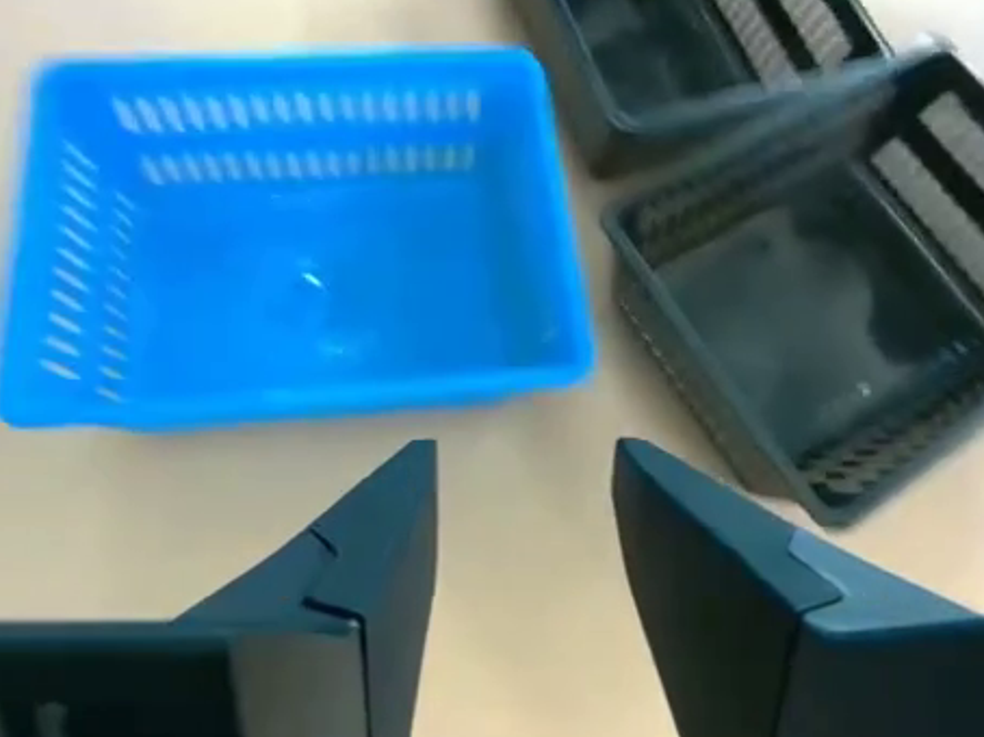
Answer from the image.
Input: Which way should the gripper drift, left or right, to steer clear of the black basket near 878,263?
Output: left
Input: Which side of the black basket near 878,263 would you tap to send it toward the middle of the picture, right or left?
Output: right
